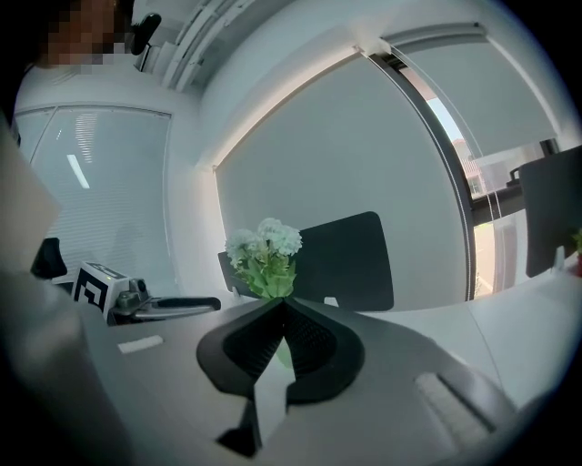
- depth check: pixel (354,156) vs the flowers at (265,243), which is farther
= pixel (354,156)
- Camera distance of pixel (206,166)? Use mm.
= 964
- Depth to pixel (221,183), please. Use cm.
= 95
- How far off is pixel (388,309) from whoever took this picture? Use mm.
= 246
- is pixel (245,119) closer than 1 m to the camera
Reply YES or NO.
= YES
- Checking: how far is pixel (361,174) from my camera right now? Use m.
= 0.41
